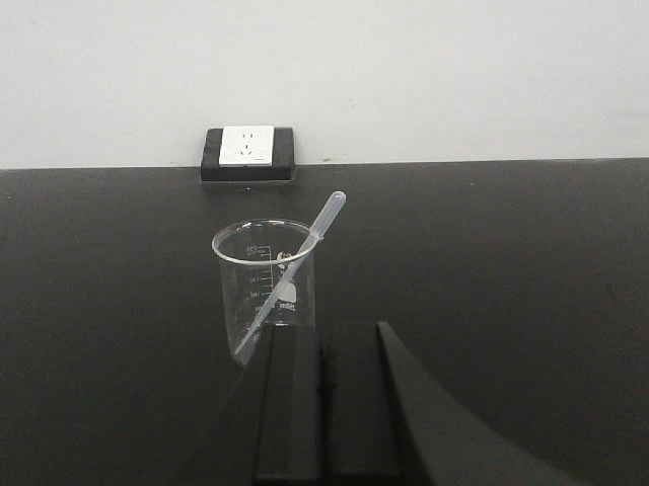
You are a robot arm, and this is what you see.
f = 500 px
the tabletop at pixel 508,253-point 18,81 closer to camera	tabletop at pixel 508,253
larger camera distance point 164,63 or the slim translucent plastic pipette at pixel 295,265	point 164,63
point 542,275 distance from the slim translucent plastic pipette at pixel 295,265 (cm)	27.8
depth reading for point 164,127 (cm)	87.5
nearest pick (point 51,29, point 122,208)	point 122,208
